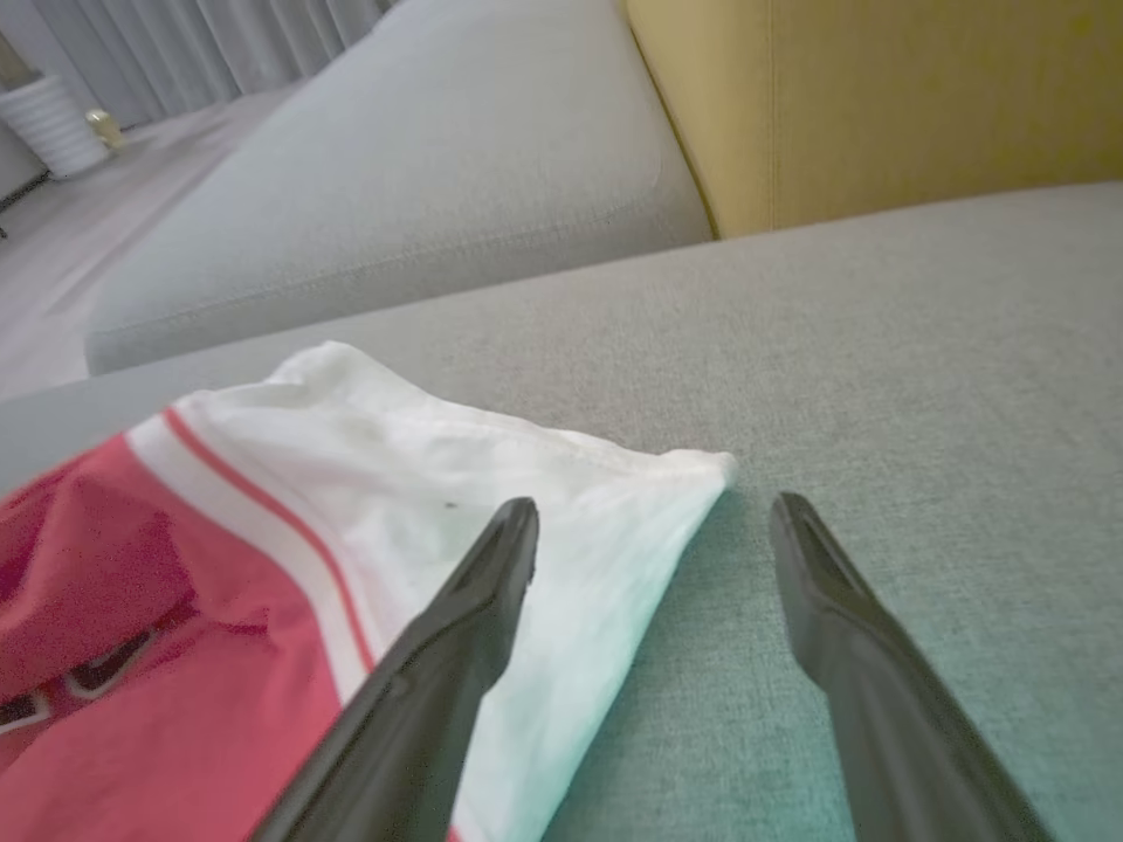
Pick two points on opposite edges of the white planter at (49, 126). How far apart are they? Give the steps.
Real size: about 27.3 cm
Opposite edges: (27, 143), (78, 106)
Size in the image = sqrt((78 - 27)^2 + (143 - 106)^2) = 63 px
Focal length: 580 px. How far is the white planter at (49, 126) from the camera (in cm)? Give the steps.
Distance from the camera = focal length * real size / size in the image = 580 * 27.3 / 63 = 251.3 cm
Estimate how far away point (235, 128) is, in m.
2.489
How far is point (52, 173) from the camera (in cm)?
252.9
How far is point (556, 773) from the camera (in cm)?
12.1
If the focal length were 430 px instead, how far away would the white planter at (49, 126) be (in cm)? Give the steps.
Distance from the camera = focal length * real size / size in the image = 430 * 27.3 / 63 = 186.3 cm
